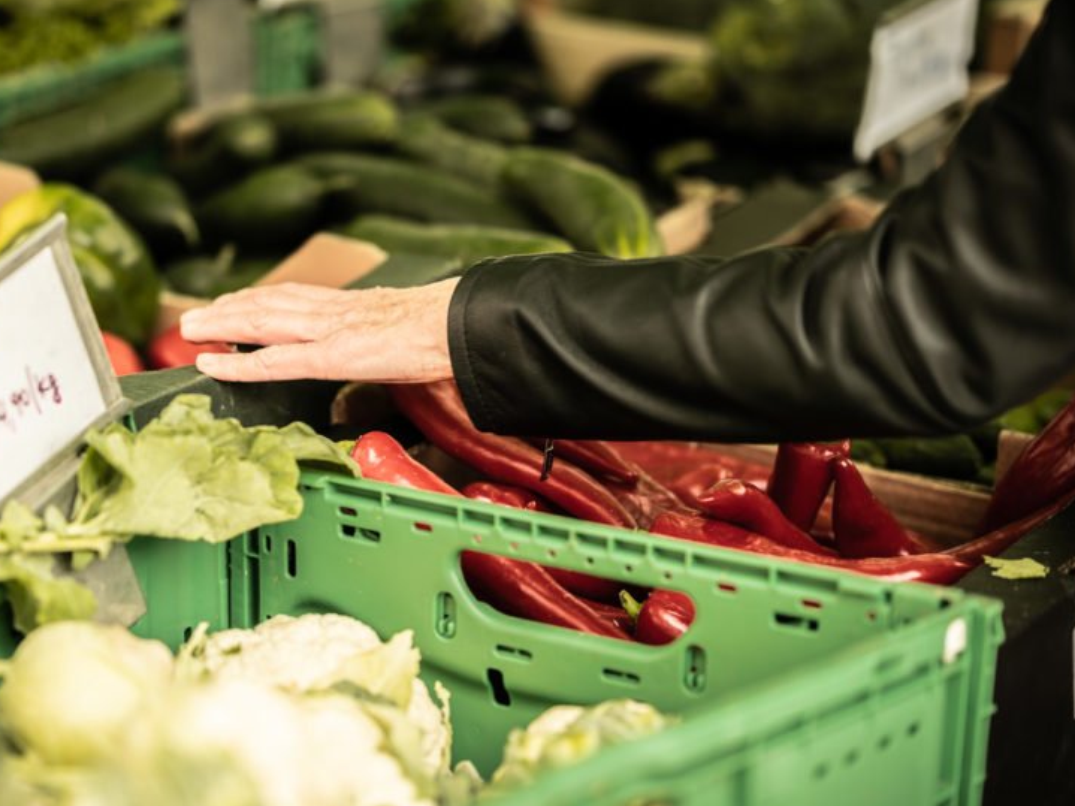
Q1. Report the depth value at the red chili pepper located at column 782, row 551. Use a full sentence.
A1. The distance from the camera to the red chili pepper located at column 782, row 551 is 1.54 meters.

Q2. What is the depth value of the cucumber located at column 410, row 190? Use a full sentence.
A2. The z-distance from the camera to the cucumber located at column 410, row 190 is 2.05 meters.

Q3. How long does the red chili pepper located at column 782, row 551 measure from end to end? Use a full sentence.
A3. The estimate for the length of the red chili pepper located at column 782, row 551 is 0.18 meters.

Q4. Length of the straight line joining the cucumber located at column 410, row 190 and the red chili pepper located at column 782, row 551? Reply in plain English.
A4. Straight-line distance, the cucumber located at column 410, row 190 to the red chili pepper located at column 782, row 551: 0.60 meters.

